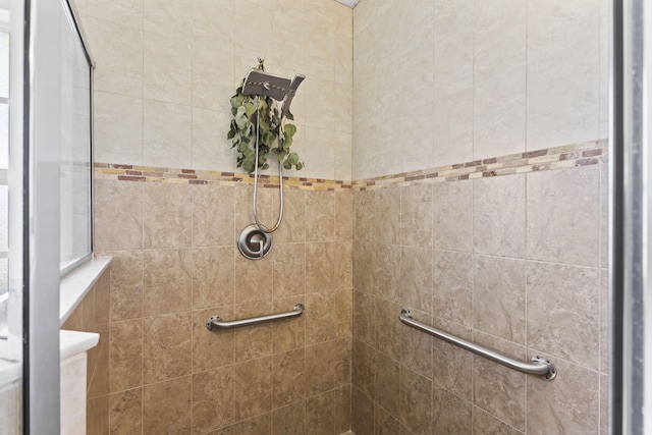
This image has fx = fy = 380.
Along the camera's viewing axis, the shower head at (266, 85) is 1.6 metres out.
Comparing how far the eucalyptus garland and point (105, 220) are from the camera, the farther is the eucalyptus garland.
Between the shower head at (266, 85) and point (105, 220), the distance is 0.8 metres.
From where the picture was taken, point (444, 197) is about 1.5 metres away.
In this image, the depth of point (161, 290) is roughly 1.6 metres.
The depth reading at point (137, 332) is 1.5 metres.
